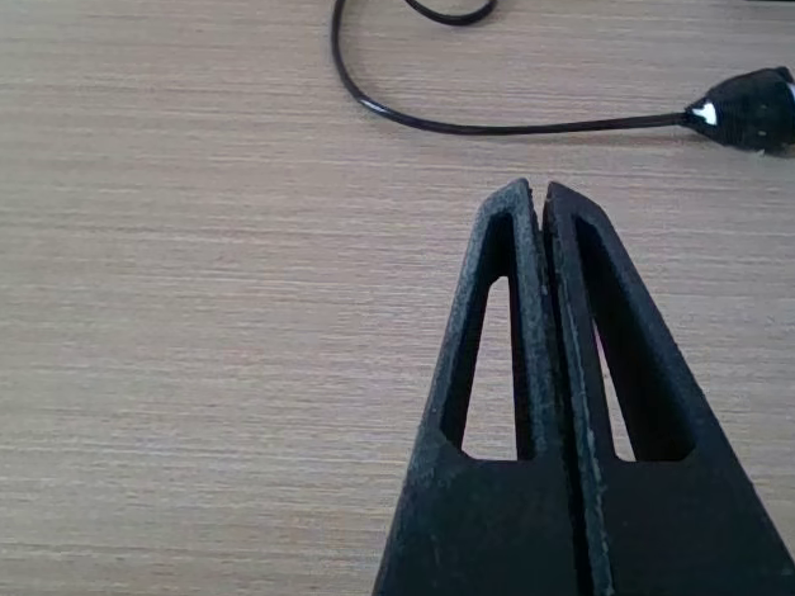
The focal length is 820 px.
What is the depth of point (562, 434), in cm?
8.6
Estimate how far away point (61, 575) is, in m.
0.237
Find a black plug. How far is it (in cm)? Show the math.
Pixel: (751, 112)
Edge pixels: (736, 148), (763, 70)
Size in the image = sqrt((763 - 736)**2 + (148 - 70)**2) = 83 px
Real size ~ 3.5 cm
Distance = focal length * real size / size in the image = 820 * 3.5 / 83 = 34.6 cm
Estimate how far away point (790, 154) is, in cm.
34.9
